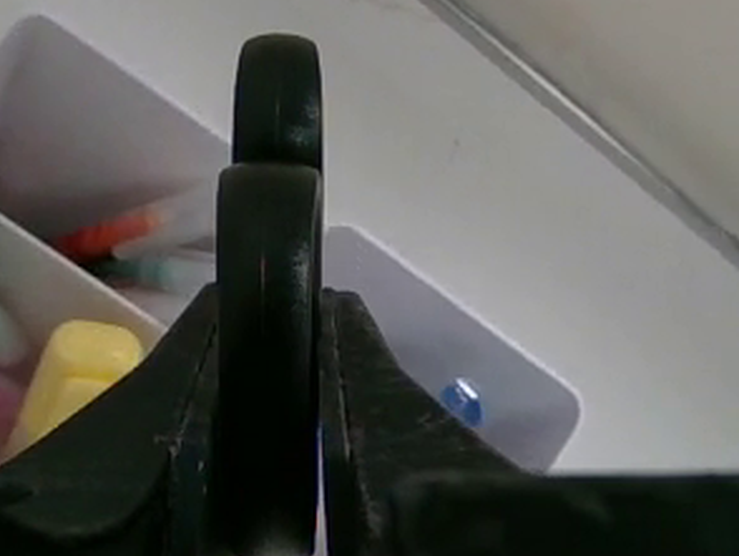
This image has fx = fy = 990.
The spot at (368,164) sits 18.1 inches from the camera.
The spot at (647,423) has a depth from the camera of 18.8 inches.
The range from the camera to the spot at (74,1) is 16.5 inches.
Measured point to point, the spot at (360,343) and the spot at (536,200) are 15.5 inches apart.
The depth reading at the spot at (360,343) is 4.6 inches.
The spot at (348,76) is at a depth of 18.6 inches.
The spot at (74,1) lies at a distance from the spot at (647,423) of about 12.9 inches.
